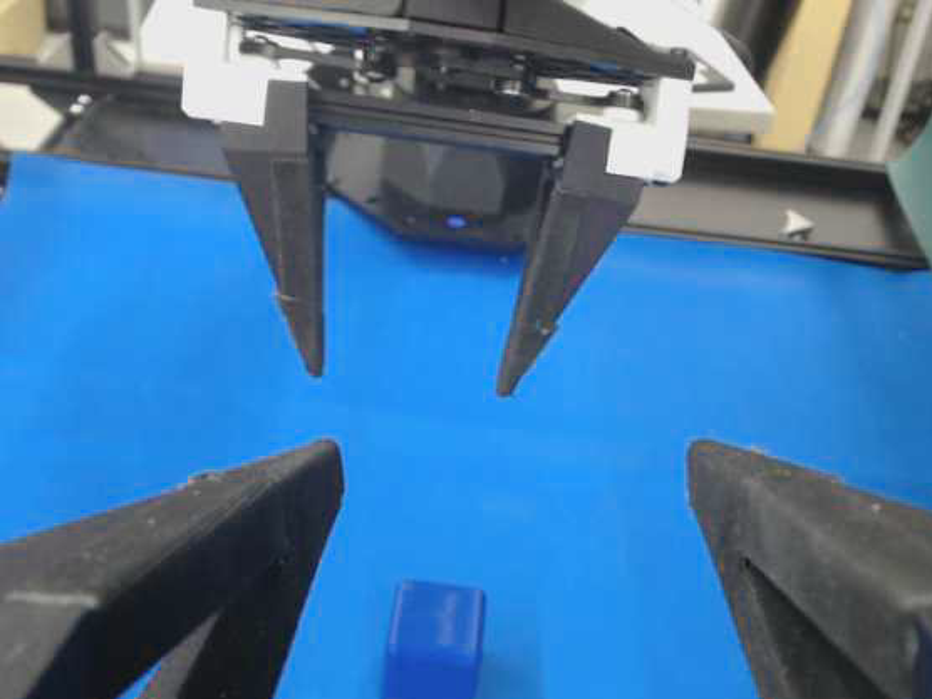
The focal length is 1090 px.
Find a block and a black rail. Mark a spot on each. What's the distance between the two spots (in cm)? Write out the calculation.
Block: at (433, 646), depth ≈ 42.8 cm
Black rail: at (721, 212), depth ≈ 86.2 cm
Difference in the image plane ≈ 31.5 cm
Depth difference = 86.2 − 42.8 = 43.4 cm
Straight-line distance = √(difference in the image plane² + depth difference²) = √(31.5² + 43.4²) = 53.6 cm
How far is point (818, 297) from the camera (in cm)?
78.1
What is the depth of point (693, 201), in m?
0.868
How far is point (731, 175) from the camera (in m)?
0.922
